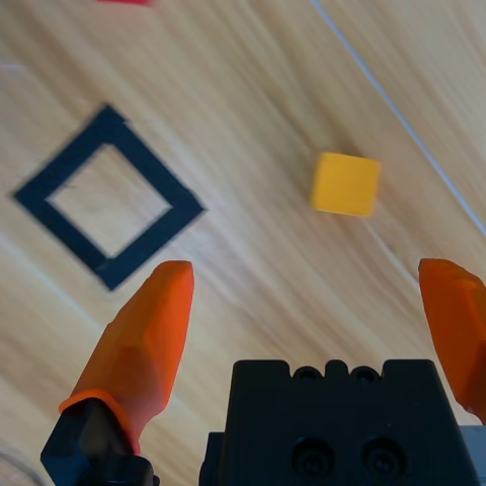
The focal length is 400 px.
(1) If this photo were mirrored horizontally, would the square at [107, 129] appear to the right or left of the yellow cube at [346, 179]?
Solution: Right
(2) Sorting detections by x descending, would the square come after or before an object sitting exactly at the image centre?
Solution: After
(3) If this photo were cut into a left photo and a right photo, which one, right or left, would the yellow cube at [346, 179] mostly fit into?
Solution: Right
(4) If someone claimed the square is larger than the yellow cube at [346, 179], would they be in error?
Solution: No
